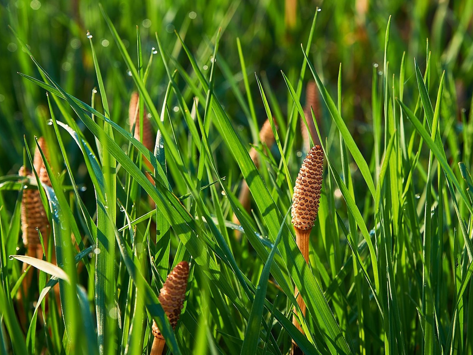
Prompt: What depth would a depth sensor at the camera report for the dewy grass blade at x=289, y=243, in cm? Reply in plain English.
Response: Looks like 32.4cm.

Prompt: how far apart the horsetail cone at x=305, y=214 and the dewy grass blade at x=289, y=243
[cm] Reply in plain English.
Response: My estimate is 1.7cm.

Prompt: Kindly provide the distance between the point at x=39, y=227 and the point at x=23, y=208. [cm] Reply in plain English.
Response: Around 1.2cm, point to point.

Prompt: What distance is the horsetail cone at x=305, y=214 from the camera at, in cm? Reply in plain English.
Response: About 31.3cm from the camera.

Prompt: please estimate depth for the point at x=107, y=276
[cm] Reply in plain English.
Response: I'd say 32.0cm.

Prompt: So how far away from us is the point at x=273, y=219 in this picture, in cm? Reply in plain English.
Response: Around 33.4cm.

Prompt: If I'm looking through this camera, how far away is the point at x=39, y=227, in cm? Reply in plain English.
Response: 37.2cm, roughly.

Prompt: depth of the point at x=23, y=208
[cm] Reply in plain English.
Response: I'd estimate 37.5cm.

